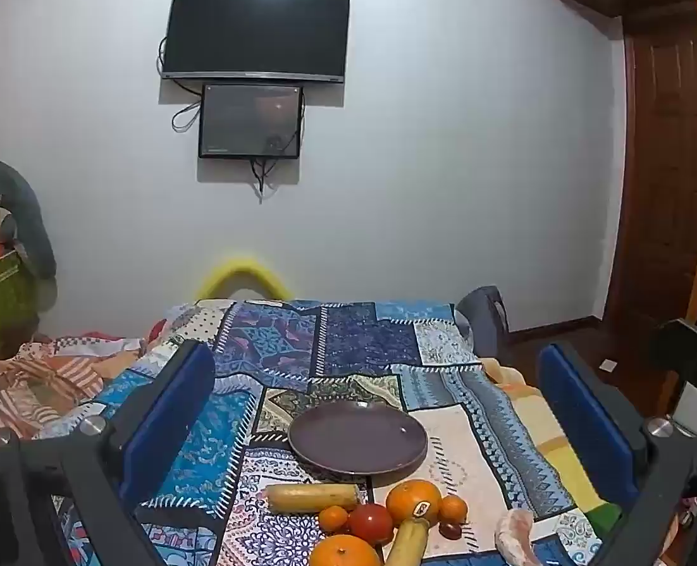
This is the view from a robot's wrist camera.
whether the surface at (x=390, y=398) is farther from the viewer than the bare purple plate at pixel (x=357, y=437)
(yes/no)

yes

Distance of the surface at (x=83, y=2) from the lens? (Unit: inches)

41.8

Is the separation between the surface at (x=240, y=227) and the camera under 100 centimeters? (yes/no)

no

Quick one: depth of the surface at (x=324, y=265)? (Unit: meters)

1.686

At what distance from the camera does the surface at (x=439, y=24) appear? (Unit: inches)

57.3

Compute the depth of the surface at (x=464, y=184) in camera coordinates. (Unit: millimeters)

1723

